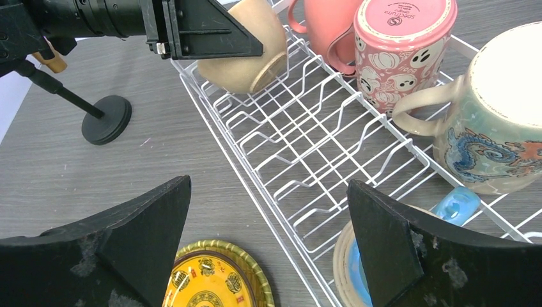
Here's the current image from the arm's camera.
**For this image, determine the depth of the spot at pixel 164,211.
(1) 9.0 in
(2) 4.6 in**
2

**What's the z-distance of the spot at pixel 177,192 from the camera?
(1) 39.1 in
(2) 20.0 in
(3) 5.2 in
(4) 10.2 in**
3

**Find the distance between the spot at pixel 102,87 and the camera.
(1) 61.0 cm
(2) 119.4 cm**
1

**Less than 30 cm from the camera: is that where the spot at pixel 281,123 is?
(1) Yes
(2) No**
2

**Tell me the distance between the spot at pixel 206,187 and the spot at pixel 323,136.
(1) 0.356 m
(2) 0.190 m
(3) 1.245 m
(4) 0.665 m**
2

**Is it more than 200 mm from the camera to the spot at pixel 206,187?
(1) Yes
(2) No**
1

